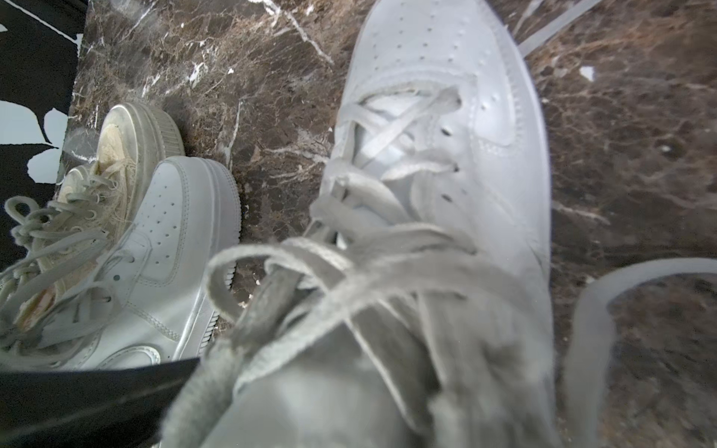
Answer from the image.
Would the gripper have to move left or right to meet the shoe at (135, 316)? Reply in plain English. In this image, the shoe at (135, 316) sits on the gripper's left.
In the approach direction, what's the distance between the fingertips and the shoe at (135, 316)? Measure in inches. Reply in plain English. Looking down the gripper's axis, the fingertips are behind the shoe at (135, 316) by 2.5 inches.
